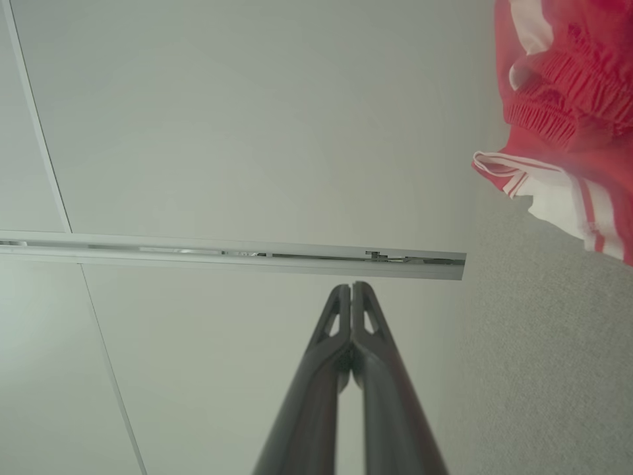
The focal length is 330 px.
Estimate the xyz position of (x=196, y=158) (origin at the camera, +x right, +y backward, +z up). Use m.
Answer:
(-0.270, -0.781, 0.178)

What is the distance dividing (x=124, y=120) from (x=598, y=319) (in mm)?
888

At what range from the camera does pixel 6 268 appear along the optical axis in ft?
2.98

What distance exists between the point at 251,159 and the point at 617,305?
2.347 ft

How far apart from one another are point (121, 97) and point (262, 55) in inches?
12.61

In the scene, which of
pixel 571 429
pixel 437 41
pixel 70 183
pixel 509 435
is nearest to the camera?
pixel 571 429

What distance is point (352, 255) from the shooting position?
0.81 m

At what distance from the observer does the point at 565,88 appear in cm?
17.3

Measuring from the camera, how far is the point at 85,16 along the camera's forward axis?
70.5cm

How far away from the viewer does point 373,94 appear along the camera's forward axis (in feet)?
2.26

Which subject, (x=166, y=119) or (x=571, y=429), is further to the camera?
(x=166, y=119)

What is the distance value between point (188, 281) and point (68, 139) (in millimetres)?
413

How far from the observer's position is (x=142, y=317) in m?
0.91

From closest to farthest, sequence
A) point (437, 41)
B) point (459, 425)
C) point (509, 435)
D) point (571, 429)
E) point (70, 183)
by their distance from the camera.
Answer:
point (571, 429) → point (509, 435) → point (459, 425) → point (437, 41) → point (70, 183)

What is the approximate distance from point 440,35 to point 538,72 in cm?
53.9

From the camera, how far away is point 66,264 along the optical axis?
879 mm

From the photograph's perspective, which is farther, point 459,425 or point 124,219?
point 124,219

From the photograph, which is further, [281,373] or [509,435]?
[281,373]

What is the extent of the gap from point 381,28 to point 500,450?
2.352ft

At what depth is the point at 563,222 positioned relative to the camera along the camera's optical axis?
188 mm

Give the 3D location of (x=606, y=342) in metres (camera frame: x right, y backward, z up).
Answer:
(0.161, -0.158, -0.058)

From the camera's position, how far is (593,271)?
0.561 feet

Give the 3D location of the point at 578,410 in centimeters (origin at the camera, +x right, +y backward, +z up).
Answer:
(16.0, -17.2, -10.5)
